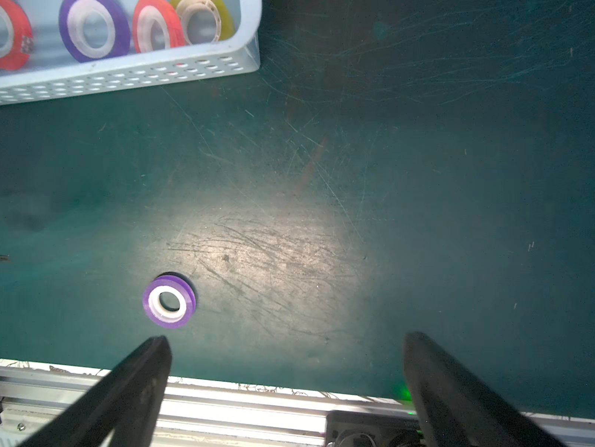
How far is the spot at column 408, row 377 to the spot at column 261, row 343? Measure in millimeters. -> about 196 mm
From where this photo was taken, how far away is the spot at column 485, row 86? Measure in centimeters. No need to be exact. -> about 21 cm
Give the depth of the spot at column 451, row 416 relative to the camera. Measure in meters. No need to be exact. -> about 0.08 m
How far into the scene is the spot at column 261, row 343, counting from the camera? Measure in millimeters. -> about 270 mm
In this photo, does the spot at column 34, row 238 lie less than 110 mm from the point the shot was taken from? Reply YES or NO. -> NO
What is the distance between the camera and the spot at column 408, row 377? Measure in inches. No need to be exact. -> about 4 in
